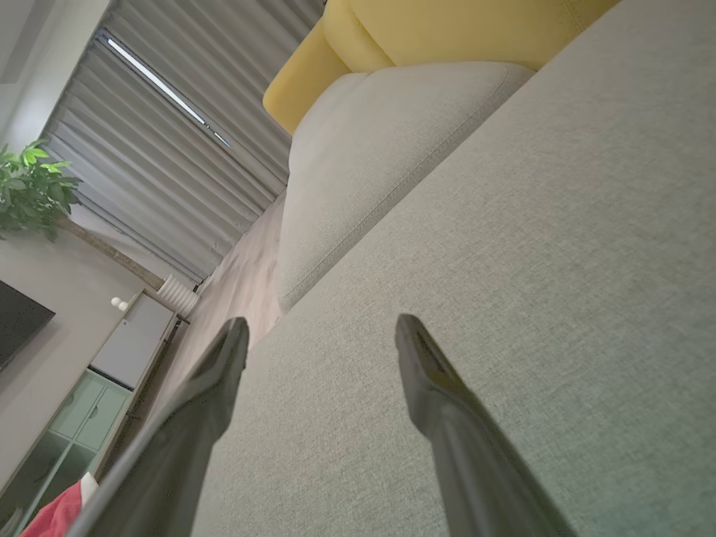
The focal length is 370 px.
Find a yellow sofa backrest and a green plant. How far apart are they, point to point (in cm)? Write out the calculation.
Yellow sofa backrest: pixel (456, 36), depth ≈ 68.5 cm
Green plant: pixel (26, 187), depth ≈ 275.4 cm
Difference in the image plane ≈ 251.3 cm
Depth difference = 275.4 - 68.5 = 206.9 cm
Distance = √(difference in the image plane² + depth difference²) = √(251.3² + 206.9²) = 325.5 cm
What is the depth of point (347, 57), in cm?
204.4
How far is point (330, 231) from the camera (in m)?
0.637
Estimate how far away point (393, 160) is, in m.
0.599
